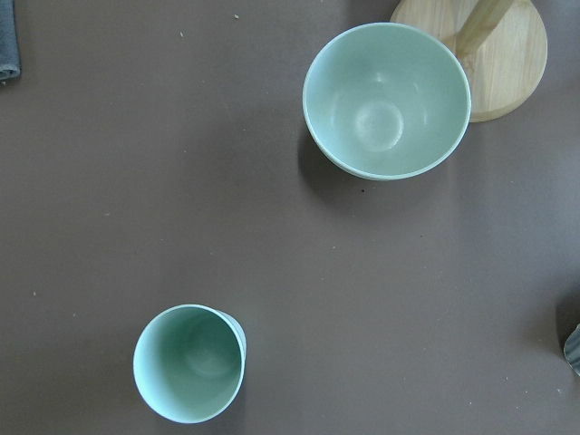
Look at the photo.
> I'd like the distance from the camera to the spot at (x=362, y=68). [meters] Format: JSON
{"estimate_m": 0.375}
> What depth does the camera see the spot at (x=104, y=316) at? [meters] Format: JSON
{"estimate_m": 0.370}
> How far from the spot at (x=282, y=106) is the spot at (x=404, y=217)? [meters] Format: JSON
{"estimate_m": 0.155}
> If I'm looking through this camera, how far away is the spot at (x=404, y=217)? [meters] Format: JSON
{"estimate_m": 0.378}
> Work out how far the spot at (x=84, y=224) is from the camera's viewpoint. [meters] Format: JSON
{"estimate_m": 0.384}
